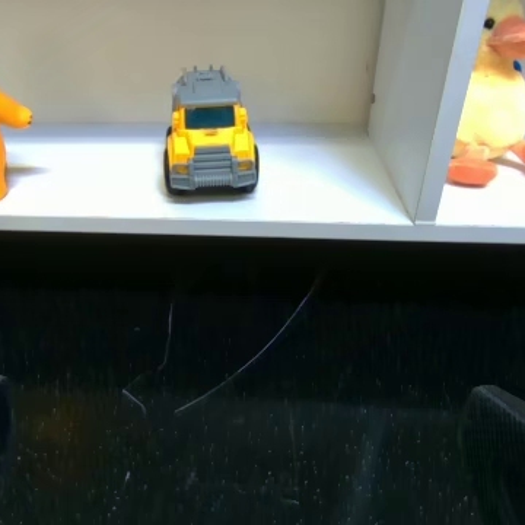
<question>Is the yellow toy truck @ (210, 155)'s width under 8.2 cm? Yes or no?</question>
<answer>Yes.</answer>
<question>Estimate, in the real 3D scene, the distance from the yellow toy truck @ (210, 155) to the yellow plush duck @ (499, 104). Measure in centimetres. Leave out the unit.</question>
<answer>20.6</answer>
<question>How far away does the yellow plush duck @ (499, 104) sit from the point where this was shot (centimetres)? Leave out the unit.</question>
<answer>32.4</answer>
